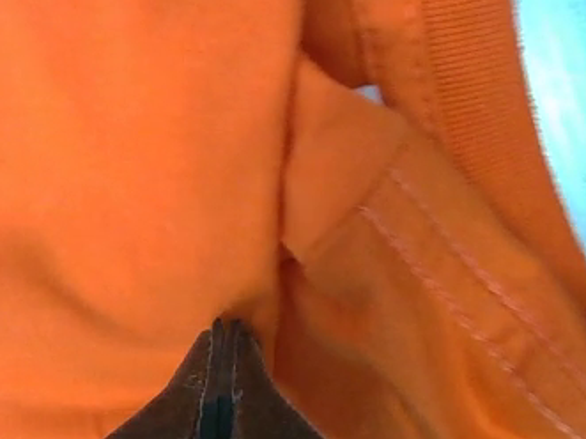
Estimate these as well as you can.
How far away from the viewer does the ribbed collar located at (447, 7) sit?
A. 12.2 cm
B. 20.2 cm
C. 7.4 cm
A
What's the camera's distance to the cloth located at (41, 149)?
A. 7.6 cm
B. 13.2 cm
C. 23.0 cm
B
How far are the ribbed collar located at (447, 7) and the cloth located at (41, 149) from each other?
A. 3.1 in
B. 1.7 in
A
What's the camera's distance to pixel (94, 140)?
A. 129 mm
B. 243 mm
A
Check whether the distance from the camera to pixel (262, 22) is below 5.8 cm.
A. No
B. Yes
A
